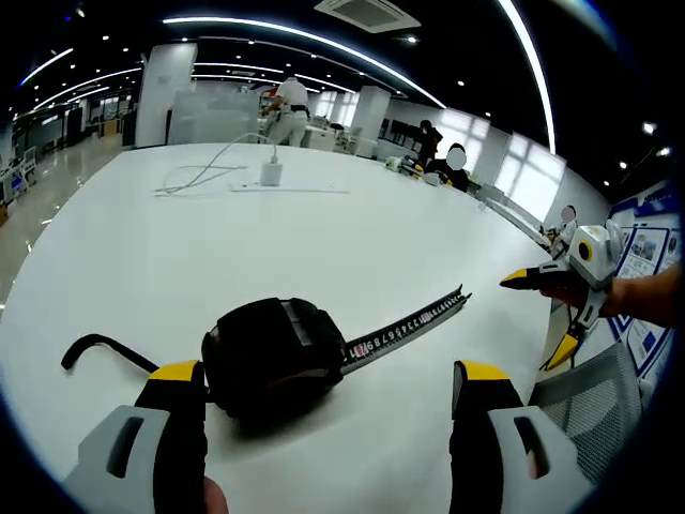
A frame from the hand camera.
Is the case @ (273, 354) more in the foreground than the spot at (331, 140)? yes
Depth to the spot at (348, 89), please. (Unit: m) around 5.135 m
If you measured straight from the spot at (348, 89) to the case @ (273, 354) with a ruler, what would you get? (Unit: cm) around 705.9 cm
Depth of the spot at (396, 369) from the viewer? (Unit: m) around 0.190 m
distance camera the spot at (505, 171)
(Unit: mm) around 3675 mm
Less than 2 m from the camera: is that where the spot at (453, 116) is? no
